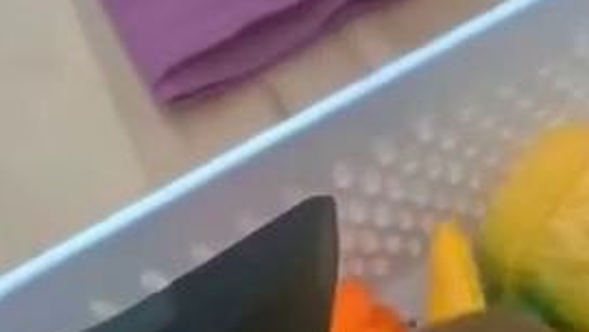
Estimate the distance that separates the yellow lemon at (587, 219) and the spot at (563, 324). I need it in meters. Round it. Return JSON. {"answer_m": 0.03}
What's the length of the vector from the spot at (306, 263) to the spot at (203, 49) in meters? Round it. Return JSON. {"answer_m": 0.17}
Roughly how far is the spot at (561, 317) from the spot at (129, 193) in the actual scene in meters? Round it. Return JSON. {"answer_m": 0.15}
